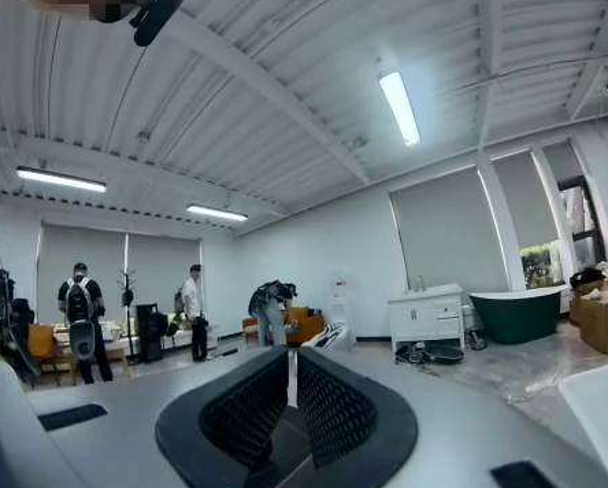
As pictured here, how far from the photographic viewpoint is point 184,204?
11.443 ft

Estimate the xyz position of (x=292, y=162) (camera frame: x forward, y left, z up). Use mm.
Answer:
(2787, 158, 1145)

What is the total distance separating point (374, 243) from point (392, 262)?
43.9 cm

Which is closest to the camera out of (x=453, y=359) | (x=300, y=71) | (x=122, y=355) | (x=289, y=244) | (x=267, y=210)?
(x=300, y=71)

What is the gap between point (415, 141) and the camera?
2120 millimetres

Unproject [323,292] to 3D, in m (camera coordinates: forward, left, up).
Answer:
(3.809, -0.375, -0.911)

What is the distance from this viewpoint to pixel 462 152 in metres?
2.508

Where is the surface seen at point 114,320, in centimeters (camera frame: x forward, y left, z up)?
(281.2, 345.0, -139.5)

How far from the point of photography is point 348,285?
11.729ft

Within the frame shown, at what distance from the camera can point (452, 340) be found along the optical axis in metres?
2.279

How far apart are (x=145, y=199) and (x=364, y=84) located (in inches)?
142.93

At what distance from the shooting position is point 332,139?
2260 mm

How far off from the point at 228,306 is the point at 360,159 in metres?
4.230

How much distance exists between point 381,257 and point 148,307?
13.323 ft

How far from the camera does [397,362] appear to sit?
2.213m

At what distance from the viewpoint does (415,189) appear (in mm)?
3170

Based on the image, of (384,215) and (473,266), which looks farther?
(384,215)

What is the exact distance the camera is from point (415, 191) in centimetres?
316.7

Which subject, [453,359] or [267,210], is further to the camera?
[267,210]

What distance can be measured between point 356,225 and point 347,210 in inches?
13.55

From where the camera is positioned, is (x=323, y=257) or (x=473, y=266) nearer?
(x=473, y=266)

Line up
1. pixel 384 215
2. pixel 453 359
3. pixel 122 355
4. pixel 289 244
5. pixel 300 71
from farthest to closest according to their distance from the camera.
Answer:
pixel 289 244 > pixel 384 215 > pixel 122 355 > pixel 453 359 > pixel 300 71

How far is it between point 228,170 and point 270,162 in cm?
62.0
